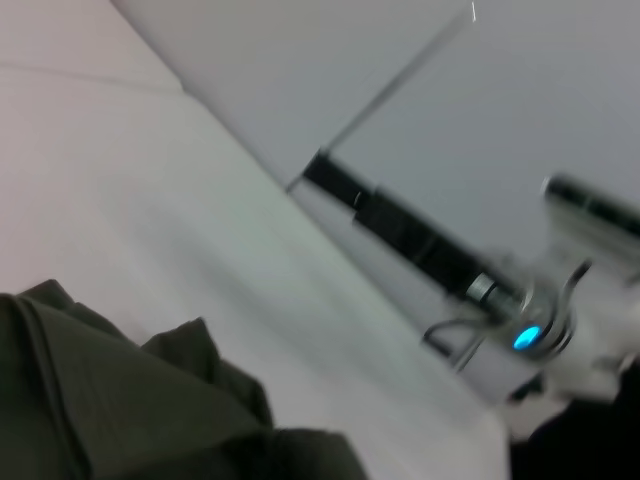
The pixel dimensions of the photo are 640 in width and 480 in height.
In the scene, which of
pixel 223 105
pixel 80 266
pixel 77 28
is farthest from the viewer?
pixel 223 105

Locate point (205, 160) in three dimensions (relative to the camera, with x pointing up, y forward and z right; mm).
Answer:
(91, 659, -116)

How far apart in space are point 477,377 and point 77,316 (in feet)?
1.890

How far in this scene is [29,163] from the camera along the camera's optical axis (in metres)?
0.421

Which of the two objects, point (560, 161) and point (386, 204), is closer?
point (386, 204)

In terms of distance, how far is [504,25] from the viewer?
678mm

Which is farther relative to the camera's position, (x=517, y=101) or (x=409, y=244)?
(x=517, y=101)

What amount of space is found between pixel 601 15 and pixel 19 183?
593mm

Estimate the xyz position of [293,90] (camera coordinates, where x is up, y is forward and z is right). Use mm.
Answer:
(190, 755, -24)

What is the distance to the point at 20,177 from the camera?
0.402 metres

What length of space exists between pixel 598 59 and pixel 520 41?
0.084 metres

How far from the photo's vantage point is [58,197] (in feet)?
1.368

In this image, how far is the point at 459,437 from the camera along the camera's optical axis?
0.623 m

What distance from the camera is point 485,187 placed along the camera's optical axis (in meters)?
0.716

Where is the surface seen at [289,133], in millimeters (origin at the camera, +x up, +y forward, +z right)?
(140, 766, -30)

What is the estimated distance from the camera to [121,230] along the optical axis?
1.458ft

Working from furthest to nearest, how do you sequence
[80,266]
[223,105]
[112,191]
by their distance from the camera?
[223,105], [112,191], [80,266]

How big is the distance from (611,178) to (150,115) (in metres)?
0.504

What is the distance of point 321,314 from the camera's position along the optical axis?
23.40 inches

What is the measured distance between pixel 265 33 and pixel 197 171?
0.233 metres

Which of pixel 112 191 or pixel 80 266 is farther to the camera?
pixel 112 191

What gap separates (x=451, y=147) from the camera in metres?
0.717

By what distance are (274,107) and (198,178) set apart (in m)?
0.197
